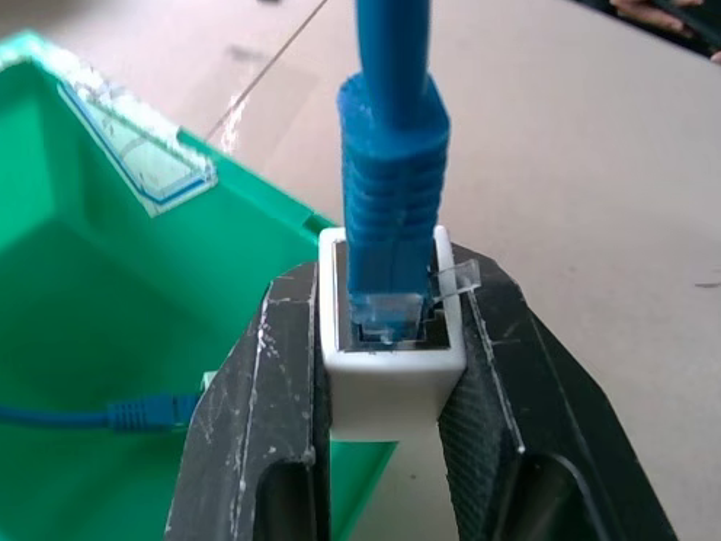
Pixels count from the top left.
Q1. The surface at (x=314, y=140) nearer to the lens than the white coupler at pixel (x=391, y=380)?
A1. No

Q2. How far is the surface at (x=192, y=54) from where the picture was taken?
A2. 33.1 cm

Q3. Roughly how much farther back than the surface at (x=279, y=405) is the surface at (x=303, y=272)?
A3. 2.1 cm

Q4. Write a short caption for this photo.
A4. Gripper holding a white coupler with a blue cable

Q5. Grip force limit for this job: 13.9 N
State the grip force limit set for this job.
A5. 13.9 N

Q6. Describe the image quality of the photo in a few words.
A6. slightly soft and grainy

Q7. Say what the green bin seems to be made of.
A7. plastic

